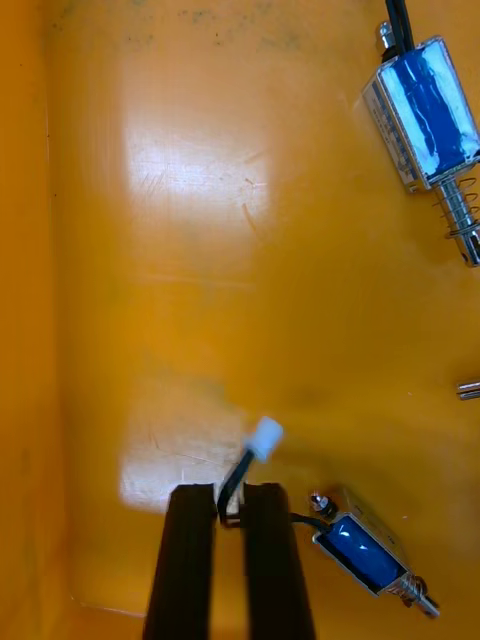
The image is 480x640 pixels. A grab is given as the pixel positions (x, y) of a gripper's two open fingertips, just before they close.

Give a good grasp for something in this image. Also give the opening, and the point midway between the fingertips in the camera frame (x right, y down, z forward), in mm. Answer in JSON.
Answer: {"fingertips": [[338, 586], [425, 517]], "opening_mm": 40, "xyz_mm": [50, 81, 128]}

